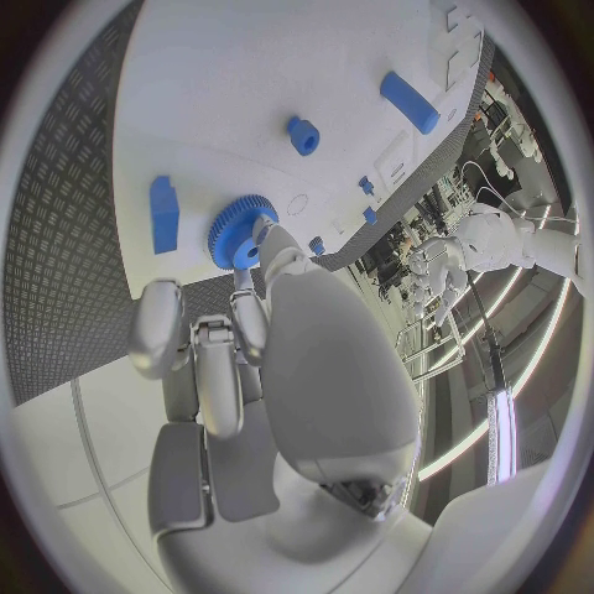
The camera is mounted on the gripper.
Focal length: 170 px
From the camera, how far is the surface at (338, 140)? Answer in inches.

The camera is 4.1 in from the surface at (338, 140).

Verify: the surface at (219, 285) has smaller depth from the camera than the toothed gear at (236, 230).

no

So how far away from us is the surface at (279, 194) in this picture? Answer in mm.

The depth is 129 mm.

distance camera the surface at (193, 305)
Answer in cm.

Approximately 20.0 cm.

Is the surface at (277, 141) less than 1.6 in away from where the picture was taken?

no

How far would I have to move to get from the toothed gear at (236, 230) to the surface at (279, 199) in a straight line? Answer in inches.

~1.8 in

